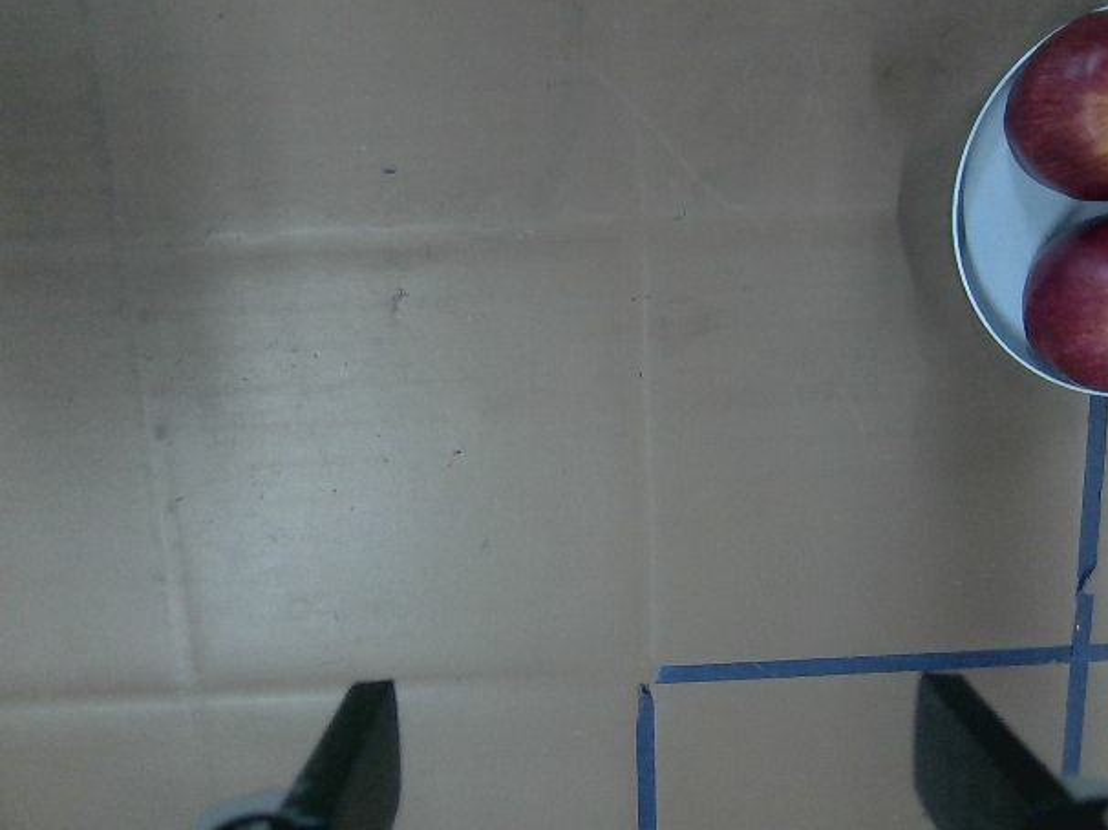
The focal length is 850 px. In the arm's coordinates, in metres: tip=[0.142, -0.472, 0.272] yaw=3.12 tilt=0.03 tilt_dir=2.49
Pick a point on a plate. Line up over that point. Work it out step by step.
Plate: pixel (1006, 216)
Where the gripper would land: (606, 445)
Error right in the picture ≈ 0.193 m
Error up in the picture ≈ 0.108 m
Picture right, in the arm's axes = (cos(yaw), sin(yaw)) = (cos(3.12), sin(3.12)) = (-1.000, 0.022)
Picture up, in the arm's axes = (-sin(yaw), cos(yaw)) = (-0.022, -1.000)
Move = error right × picture right + error up × picture up = 0.193 × (-1.000, 0.022) + 0.108 × (-0.022, -1.000) = (-0.195, -0.104) m
Goal = tip + move = (0.142, -0.472) + (-0.195, -0.104) = (-0.053, -0.576) m
Distance to move = √((-0.195)² + (-0.104)²) = 0.221 m
Lined up already (within 0.02 m)? 0.221 ≥ 0.02, so no
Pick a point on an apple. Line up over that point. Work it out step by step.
Apple: pixel (1086, 116)
Where the gripper would land: (606, 445)
Error right in the picture ≈ 0.191 m
Error up in the picture ≈ 0.142 m
Picture right, in the arm's axes = (cos(yaw), sin(yaw)) = (cos(3.12), sin(3.12)) = (-1.000, 0.022)
Picture up, in the arm's axes = (-sin(yaw), cos(yaw)) = (-0.022, -1.000)
Move = error right × picture right + error up × picture up = 0.191 × (-1.000, 0.022) + 0.142 × (-0.022, -1.000) = (-0.194, -0.138) m
Goal = tip + move = (0.142, -0.472) + (-0.194, -0.138) = (-0.052, -0.610) m
Distance to move = √((-0.194)² + (-0.138)²) = 0.238 m
Lined up already (within 0.02 m)? 0.238 ≥ 0.02, so no
